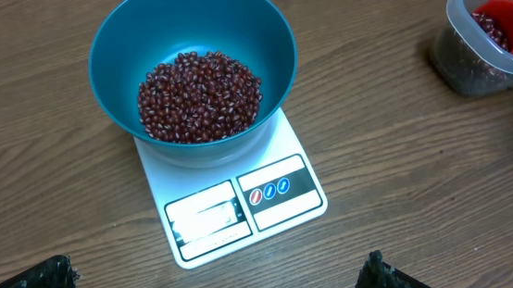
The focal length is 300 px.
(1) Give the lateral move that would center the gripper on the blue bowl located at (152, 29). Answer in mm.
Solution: 66 mm to the left, roughly.
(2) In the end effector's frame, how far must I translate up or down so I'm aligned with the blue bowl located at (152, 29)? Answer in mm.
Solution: Go 64 mm up.
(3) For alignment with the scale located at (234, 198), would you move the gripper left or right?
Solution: Going by the photo, right.
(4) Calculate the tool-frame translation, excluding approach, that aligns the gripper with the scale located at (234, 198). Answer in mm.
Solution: It's 14 mm to the right and 79 mm down.
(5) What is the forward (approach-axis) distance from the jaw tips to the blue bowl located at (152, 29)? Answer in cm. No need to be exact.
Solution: Estimated 25 cm.
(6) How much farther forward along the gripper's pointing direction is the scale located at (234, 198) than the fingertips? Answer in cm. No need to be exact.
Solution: Approx. 17 cm.
